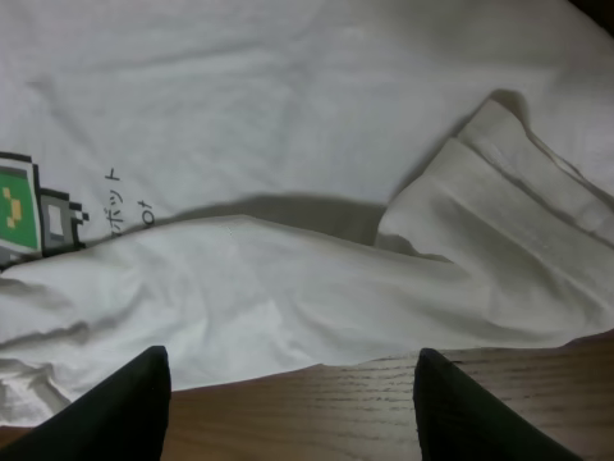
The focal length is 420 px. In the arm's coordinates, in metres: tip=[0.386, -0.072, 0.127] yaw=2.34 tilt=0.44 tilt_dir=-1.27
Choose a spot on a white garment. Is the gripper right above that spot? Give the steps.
White garment: at (266, 109)
Where the gripper would land: (396, 239)
Gap right in the image: about -0.075 m
Gap up in the image: about 0.067 m
Image right, in the arm's axes = (cos(yaw), sin(yaw)) = (cos(2.34), sin(2.34)) = (-0.696, 0.718)
Image up, in the arm's axes = (-sin(yaw), cos(yaw)) = (-0.718, -0.696)
Move = gap right * image right + gap up * image up = -0.075 * (-0.696, 0.718) + 0.067 * (-0.718, -0.696) = (0.004, -0.100) m
Goal = tip + move = (0.386, -0.072) + (0.004, -0.100) = (0.390, -0.172) m
Length of the move = sqrt(0.004^2 + (-0.100)^2) = 0.100 m
Lined up (within 0.02 m)? 0.100 >= 0.02, so no
